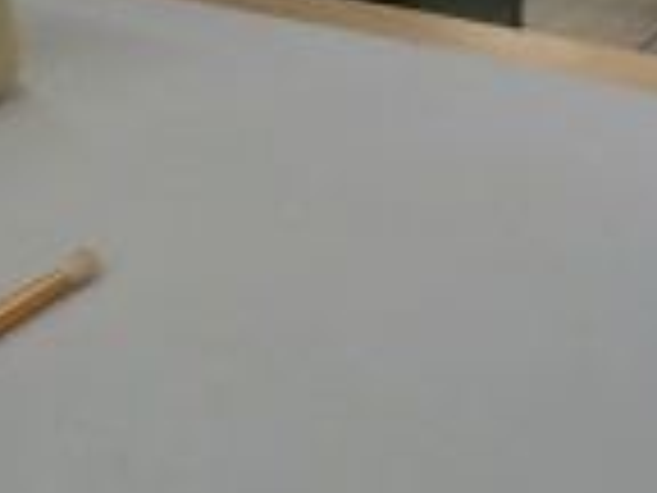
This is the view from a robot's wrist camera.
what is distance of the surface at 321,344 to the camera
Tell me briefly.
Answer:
The estimated depth of the surface at 321,344 from the camera is 29.0 cm.
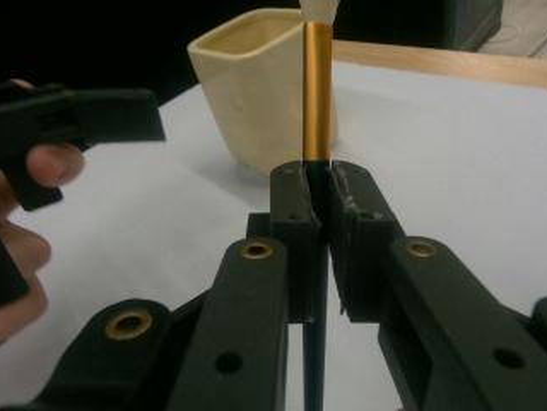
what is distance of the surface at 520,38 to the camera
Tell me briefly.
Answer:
The estimated depth of the surface at 520,38 from the camera is 186.0 cm.
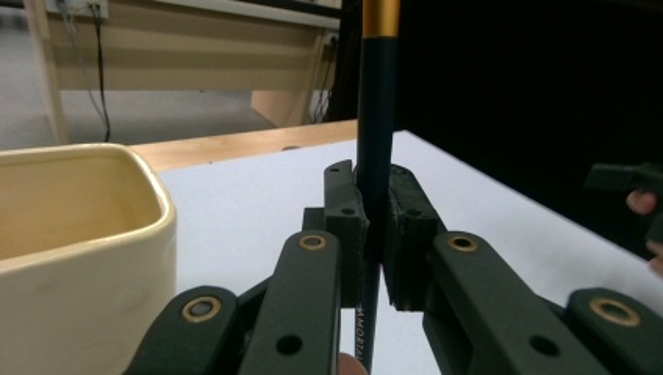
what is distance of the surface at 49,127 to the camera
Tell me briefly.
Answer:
The estimated depth of the surface at 49,127 from the camera is 166.7 cm.
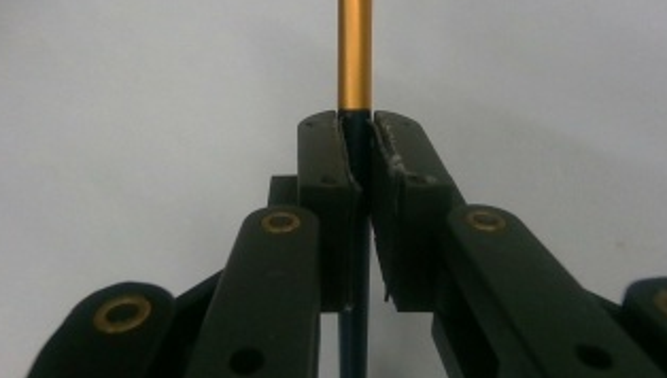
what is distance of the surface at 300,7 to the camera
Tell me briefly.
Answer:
The estimated depth of the surface at 300,7 from the camera is 16.1 cm.
